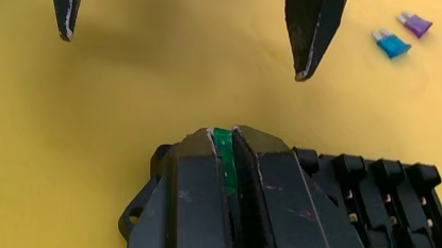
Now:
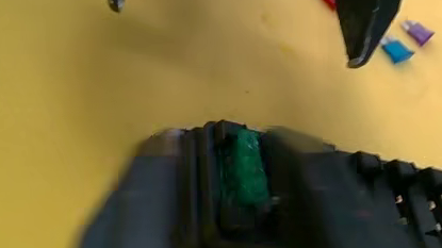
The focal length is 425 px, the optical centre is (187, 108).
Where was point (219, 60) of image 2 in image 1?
[205, 70]
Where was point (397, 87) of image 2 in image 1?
[394, 83]
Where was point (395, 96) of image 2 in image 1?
[392, 92]
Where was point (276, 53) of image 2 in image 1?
[264, 58]
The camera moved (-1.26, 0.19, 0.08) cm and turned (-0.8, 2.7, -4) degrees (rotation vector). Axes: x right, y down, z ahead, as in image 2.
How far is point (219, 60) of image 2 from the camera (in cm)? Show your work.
In image 1: (205, 70)
Lens distortion: small
Without the rotation = (205, 70) rotated by (0.8, -2.7, 4) degrees = (188, 65)
Shift in x = 188 - 219 = -31 px
Pixels from centre = 188 - 187 = 1 px
Depth = (focal length * move right - pixels from centre * move ahead) / shift = (425 * (-1.26) - 1 * 0.08) / (-31) = (-535.5 - 0.08) / (-31) = -535.58 / (-31) = 17.3 cm
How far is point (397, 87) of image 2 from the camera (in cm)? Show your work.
In image 1: (394, 83)
Lens distortion: small
Without the rotation = (394, 83) rotated by (0.8, -2.7, 4) degrees = (371, 91)
Shift in x = 371 - 397 = -26 px
Pixels from centre = 371 - 187 = 184 px
Depth = (focal length * move right - pixels from centre * move ahead) / shift = (425 * (-1.26) - 184 * 0.08) / (-26) = (-535.5 - 14.72) / (-26) = -550.22 / (-26) = 21.2 cm
